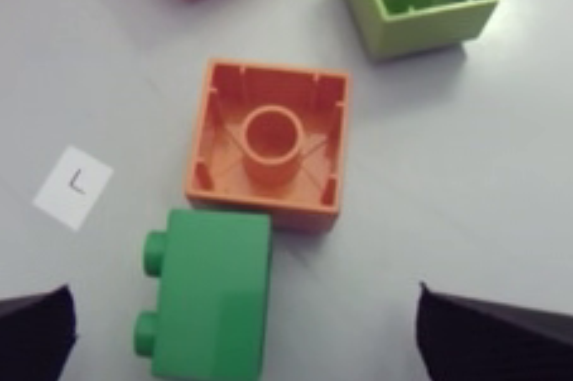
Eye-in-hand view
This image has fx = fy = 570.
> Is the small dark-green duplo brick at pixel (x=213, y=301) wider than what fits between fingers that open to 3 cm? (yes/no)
no
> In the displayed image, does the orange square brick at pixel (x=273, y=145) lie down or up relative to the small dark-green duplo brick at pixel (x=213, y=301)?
up
